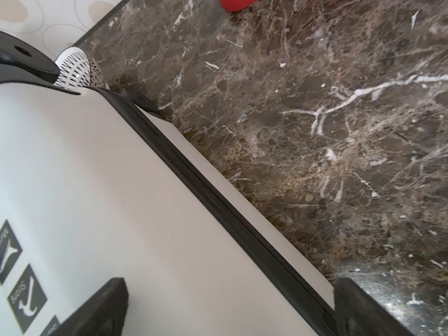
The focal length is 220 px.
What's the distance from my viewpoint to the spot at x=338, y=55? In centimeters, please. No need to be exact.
25 cm
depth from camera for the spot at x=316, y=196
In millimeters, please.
260 mm
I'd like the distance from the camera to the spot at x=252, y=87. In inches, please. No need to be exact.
12 in
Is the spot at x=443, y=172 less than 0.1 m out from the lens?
no
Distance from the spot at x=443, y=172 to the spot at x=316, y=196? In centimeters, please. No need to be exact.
12 cm
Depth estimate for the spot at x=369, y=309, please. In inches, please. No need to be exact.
3 in
